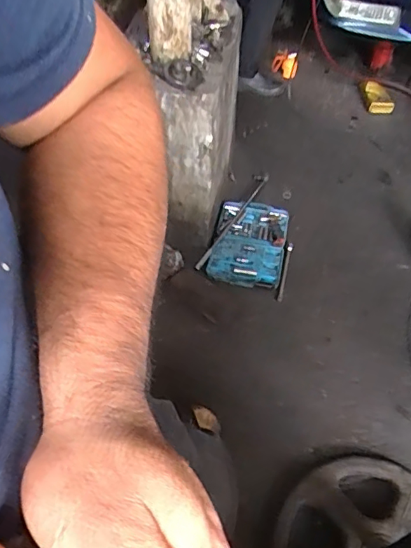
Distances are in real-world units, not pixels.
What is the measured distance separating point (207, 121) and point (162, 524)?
4.390 feet

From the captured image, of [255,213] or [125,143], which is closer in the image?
[125,143]

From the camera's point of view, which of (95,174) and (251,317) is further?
(251,317)

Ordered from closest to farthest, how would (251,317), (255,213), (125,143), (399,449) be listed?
1. (125,143)
2. (399,449)
3. (251,317)
4. (255,213)

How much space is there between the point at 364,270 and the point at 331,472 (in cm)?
72.2

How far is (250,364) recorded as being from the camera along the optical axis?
1.47 m

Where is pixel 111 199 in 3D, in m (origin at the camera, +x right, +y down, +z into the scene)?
(-0.051, -0.040, 0.266)

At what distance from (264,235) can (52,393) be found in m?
1.68

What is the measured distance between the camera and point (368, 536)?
3.678 ft

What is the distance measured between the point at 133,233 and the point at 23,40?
10.4cm

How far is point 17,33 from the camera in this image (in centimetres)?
23.2

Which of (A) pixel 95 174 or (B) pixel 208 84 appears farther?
(B) pixel 208 84

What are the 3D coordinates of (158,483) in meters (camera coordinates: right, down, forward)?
(-0.017, 0.075, 0.171)

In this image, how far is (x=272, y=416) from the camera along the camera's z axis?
1354 millimetres

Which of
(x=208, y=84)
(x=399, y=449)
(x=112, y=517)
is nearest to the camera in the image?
(x=112, y=517)

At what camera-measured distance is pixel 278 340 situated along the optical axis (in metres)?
1.53

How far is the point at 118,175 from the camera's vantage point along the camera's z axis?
0.27 meters

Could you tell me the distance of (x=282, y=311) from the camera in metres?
1.59

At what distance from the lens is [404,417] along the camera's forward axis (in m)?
1.34

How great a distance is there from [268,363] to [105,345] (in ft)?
4.27

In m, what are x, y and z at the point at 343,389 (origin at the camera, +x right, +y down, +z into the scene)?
(0.407, 0.342, 1.406)

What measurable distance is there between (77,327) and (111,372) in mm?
25

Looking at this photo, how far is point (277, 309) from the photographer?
158.5 centimetres
